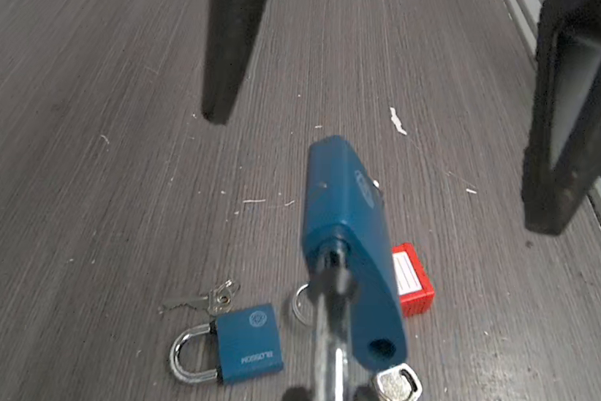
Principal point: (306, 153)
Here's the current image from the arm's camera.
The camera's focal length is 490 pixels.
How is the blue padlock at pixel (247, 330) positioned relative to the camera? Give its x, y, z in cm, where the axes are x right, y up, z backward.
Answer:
-4.6, -10.5, -28.5
